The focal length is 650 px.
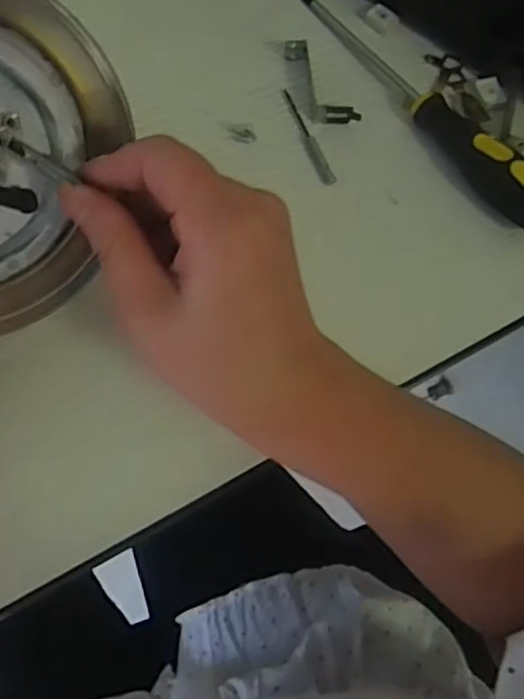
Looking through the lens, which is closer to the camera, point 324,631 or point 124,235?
point 124,235

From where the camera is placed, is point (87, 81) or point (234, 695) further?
point (234, 695)

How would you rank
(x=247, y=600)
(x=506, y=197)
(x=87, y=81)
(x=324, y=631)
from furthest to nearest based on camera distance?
(x=247, y=600)
(x=324, y=631)
(x=506, y=197)
(x=87, y=81)

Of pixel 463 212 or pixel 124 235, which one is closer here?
pixel 124 235

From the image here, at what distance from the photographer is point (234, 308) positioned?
0.20 meters

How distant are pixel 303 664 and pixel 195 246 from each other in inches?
13.20

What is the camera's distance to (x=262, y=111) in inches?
15.27

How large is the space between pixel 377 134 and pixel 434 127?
0.110 feet

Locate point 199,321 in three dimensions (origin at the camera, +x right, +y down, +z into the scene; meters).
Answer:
(-0.020, -0.010, 0.208)

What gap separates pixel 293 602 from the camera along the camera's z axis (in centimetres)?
50.1

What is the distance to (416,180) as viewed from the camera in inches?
14.88

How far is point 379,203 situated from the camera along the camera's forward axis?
14.80 inches

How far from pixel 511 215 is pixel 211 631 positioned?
36.7 centimetres

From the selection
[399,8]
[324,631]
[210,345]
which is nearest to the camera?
[210,345]

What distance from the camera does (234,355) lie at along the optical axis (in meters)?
0.21

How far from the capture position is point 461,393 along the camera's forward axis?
29.07 inches

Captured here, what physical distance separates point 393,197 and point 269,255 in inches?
7.86

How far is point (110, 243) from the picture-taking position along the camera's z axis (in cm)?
21.9

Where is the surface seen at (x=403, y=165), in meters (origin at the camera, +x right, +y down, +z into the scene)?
(0.085, -0.112, 0.380)

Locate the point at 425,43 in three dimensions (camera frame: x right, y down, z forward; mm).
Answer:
(108, -204, 411)

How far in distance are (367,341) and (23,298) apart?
0.19 metres

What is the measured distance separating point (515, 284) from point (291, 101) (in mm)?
172

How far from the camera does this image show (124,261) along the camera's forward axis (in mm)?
217
